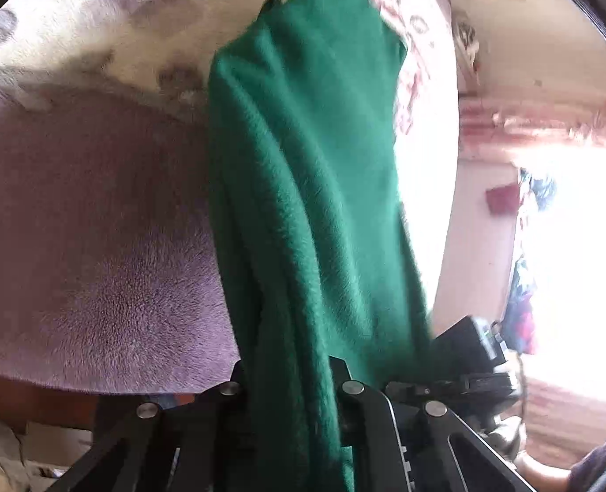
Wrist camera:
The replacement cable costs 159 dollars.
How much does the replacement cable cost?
159 dollars
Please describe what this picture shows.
A gripper is at the bottom of the view with a piece of green fabric stretching up from it, beside a fluffy purple blanket in a bright room.
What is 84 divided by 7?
12
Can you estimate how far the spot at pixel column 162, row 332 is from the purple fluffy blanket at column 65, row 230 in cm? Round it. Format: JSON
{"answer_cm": 13}
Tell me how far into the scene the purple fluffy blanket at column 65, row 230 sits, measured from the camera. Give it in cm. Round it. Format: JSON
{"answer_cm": 16}
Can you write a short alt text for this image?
Green fabric at a black gripper, next to a fluffy purple blanket.
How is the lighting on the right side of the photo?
It is very bright there, with a washed-out, overexposed area.
